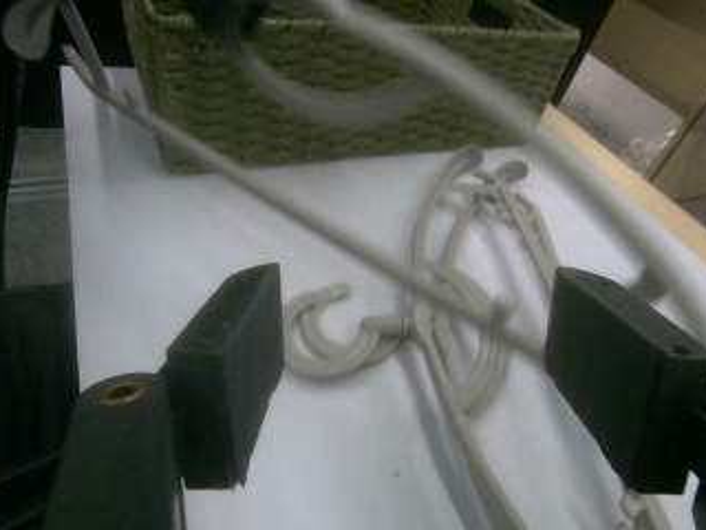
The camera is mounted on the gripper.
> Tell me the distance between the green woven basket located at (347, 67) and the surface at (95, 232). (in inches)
8.6
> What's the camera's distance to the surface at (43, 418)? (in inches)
10.9
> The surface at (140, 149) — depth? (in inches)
15.6
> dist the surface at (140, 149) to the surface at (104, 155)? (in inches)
1.1
